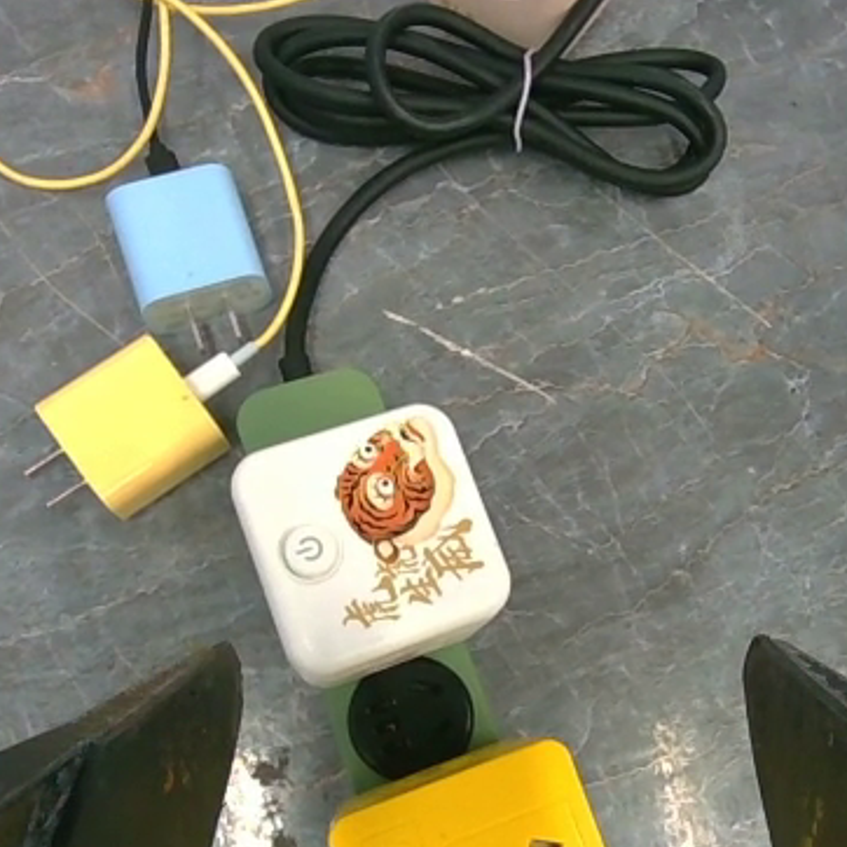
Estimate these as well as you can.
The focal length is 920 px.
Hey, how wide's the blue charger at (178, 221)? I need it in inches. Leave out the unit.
1.6
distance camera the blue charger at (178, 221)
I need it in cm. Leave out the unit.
29.4
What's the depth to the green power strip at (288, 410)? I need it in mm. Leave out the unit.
285
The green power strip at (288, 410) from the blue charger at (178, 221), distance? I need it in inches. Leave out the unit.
2.9
